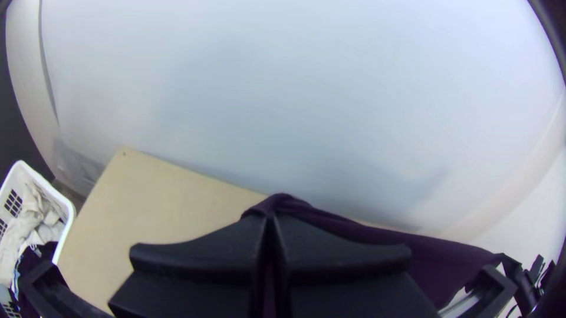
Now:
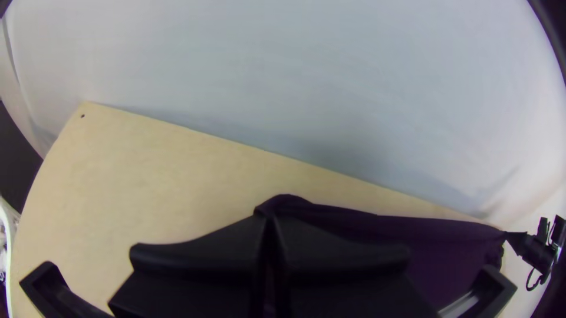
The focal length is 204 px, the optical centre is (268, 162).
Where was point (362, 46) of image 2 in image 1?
[245, 138]
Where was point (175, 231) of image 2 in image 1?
[173, 207]
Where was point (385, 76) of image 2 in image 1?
[258, 148]
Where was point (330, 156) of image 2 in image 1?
[245, 182]
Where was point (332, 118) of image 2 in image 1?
[241, 165]
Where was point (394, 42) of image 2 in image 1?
[258, 135]
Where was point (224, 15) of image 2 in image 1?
[194, 127]
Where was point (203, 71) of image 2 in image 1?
[186, 144]
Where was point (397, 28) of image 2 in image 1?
[258, 130]
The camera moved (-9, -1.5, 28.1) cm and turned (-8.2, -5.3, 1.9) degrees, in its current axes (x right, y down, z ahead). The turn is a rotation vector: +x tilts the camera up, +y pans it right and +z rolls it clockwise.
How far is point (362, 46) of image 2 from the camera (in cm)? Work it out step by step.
Match in image 1: (245, 138)
Lens distortion: too large to triangulate
Depth ~ 13.4 cm
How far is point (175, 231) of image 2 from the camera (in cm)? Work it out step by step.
Match in image 1: (173, 207)
Lens distortion: too large to triangulate
Depth ~ 16.0 cm
